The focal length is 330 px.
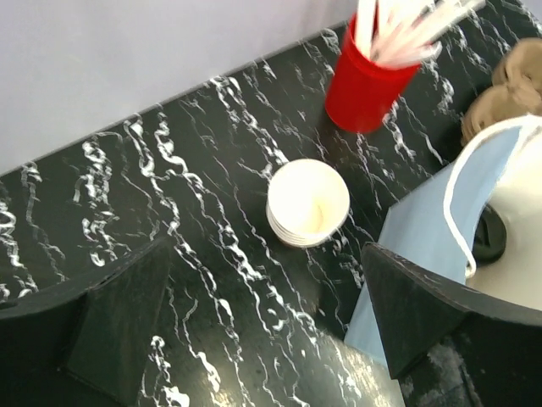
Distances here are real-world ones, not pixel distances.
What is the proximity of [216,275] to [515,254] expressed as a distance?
372 mm

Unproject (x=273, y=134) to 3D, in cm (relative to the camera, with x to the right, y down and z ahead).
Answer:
(0.1, -11.7, 53.7)

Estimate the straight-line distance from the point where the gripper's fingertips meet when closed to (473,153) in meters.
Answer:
0.229

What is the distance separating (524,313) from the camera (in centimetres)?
7.2

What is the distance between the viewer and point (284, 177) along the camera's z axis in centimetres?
36.6

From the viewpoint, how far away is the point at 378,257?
13.1 centimetres

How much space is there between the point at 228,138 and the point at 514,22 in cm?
59.0

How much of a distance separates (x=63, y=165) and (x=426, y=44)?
0.546 meters

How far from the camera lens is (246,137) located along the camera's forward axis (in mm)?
533

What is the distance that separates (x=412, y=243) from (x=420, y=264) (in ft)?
0.158

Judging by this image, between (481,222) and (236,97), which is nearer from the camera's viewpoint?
(481,222)

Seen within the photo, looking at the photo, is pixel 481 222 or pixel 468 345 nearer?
pixel 468 345

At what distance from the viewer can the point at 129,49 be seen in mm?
424

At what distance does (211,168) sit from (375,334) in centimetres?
32.9

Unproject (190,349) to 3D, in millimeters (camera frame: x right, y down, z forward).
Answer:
(-110, 192, 441)

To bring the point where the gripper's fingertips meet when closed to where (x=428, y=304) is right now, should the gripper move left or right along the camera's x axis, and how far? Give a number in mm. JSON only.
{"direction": "right", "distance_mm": 44}

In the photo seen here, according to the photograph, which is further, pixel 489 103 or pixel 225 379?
pixel 489 103

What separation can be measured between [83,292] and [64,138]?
0.516 m

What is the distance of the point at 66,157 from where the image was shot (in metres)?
0.512

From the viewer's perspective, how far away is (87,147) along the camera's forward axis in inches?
20.42

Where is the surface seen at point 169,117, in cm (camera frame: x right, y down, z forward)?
(-16.7, -14.6, 53.8)

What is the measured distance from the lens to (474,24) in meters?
0.618

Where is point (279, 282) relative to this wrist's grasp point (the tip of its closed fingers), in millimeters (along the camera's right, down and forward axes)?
(12, 89, 321)

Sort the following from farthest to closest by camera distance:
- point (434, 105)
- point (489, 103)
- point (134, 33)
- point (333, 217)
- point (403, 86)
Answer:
point (434, 105) → point (489, 103) → point (403, 86) → point (134, 33) → point (333, 217)

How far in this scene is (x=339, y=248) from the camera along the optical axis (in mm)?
488

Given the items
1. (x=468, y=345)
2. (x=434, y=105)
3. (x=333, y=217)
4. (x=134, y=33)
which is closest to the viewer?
(x=468, y=345)

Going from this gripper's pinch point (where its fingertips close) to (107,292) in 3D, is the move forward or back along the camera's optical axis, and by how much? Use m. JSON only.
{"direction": "back", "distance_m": 0.059}
